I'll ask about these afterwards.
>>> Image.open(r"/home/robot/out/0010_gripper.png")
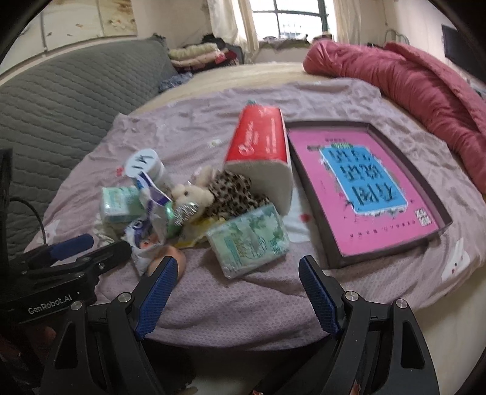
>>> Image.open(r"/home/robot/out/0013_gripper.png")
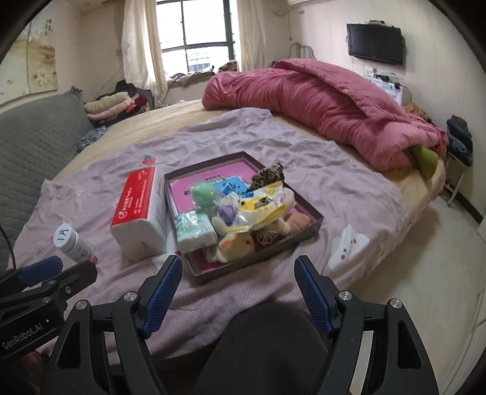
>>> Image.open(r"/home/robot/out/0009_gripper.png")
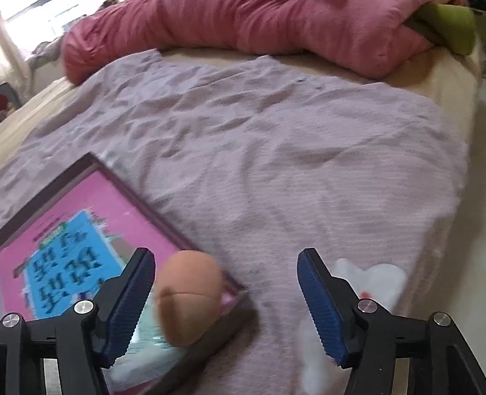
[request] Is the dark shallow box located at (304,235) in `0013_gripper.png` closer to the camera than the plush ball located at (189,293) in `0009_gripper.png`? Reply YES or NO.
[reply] NO
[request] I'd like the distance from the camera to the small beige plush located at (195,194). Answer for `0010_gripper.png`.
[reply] approximately 198 mm
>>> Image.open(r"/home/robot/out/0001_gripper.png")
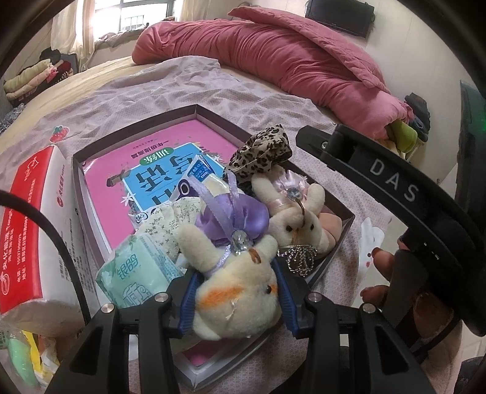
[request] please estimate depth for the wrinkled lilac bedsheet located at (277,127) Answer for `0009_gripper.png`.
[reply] approximately 279 mm
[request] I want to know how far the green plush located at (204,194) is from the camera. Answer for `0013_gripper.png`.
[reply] approximately 291 mm
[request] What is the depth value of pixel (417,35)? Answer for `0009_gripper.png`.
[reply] approximately 354 mm
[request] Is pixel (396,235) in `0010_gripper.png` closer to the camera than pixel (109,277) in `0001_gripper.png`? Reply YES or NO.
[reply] NO
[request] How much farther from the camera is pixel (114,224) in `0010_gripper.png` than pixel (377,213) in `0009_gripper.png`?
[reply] 33 mm
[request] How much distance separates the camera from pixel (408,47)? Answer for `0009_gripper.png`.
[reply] approximately 334 mm
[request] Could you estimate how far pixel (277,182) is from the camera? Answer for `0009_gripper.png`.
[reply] approximately 234 mm
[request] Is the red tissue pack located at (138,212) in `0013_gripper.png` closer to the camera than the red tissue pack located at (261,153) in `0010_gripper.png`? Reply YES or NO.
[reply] NO
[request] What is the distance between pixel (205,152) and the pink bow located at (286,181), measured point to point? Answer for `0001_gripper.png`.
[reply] approximately 135 mm
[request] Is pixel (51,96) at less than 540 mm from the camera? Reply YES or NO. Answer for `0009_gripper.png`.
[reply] NO
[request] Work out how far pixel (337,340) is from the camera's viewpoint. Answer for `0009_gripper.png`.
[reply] approximately 69 mm
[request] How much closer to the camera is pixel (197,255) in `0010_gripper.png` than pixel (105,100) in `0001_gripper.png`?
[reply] 143 mm
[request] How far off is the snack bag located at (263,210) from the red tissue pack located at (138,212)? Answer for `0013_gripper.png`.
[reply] approximately 183 mm
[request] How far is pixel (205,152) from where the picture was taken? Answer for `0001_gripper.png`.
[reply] approximately 254 mm
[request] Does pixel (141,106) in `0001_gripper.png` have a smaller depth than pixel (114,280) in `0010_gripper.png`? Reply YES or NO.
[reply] NO
